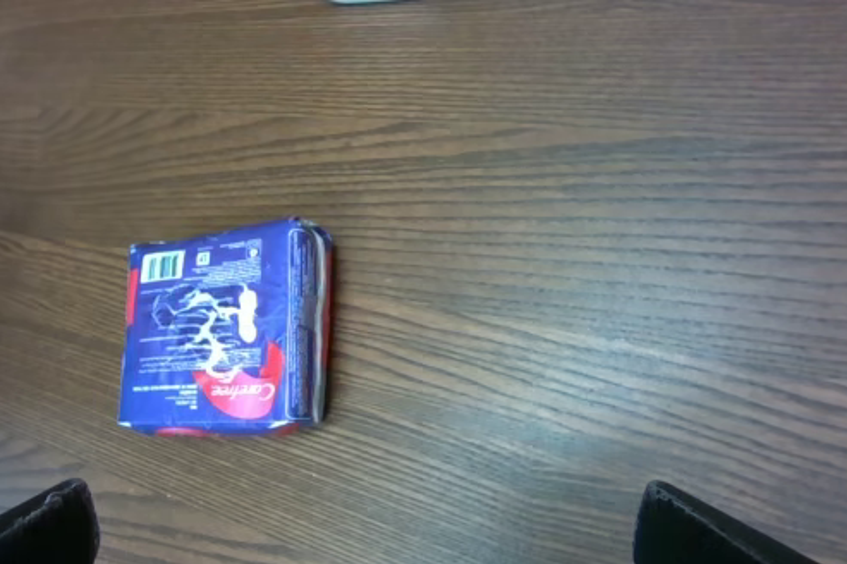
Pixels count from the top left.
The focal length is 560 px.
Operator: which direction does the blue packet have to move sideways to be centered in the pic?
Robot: right
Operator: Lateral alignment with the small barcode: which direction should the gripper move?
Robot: left
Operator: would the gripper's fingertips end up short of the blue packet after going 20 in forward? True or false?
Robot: false
